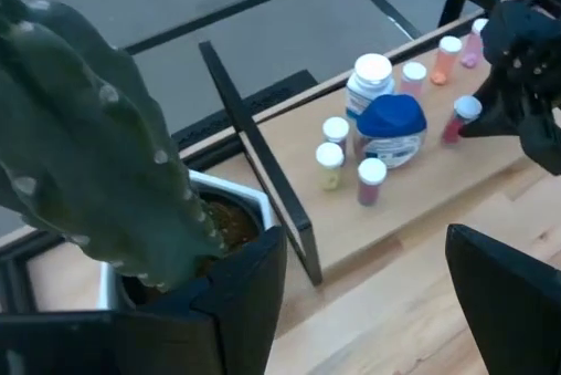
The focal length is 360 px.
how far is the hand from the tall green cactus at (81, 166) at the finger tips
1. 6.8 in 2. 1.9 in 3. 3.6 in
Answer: 3.
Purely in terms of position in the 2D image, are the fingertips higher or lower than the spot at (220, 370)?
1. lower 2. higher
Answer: 2.
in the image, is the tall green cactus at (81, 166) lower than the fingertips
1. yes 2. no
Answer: 2.
